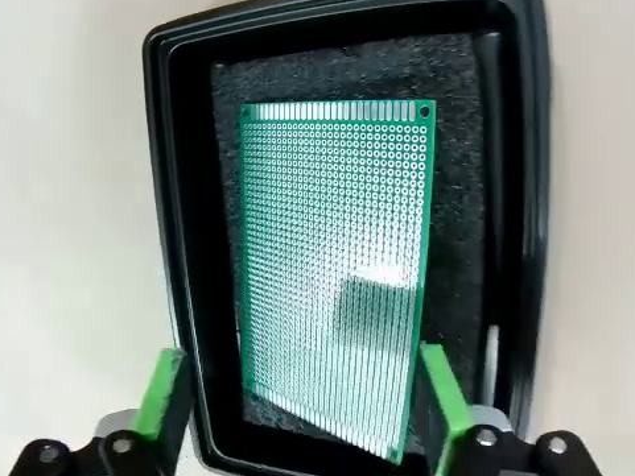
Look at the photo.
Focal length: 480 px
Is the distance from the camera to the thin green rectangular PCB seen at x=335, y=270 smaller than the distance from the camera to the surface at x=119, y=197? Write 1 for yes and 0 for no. 1
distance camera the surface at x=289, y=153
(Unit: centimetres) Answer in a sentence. The range from the camera to the surface at x=289, y=153 is 17.1 centimetres.
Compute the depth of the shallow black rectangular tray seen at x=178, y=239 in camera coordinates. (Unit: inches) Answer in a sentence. In camera coordinates, the shallow black rectangular tray seen at x=178, y=239 has a depth of 6.9 inches.
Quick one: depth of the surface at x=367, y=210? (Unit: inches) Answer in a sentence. The camera is separated from the surface at x=367, y=210 by 6.3 inches.
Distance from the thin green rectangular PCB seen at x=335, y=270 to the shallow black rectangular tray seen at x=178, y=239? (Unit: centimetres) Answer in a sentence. The actual distance between the shallow black rectangular tray seen at x=178, y=239 and the thin green rectangular PCB seen at x=335, y=270 is close to 6.1 centimetres.
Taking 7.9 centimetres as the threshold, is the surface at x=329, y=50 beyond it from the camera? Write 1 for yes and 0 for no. 1
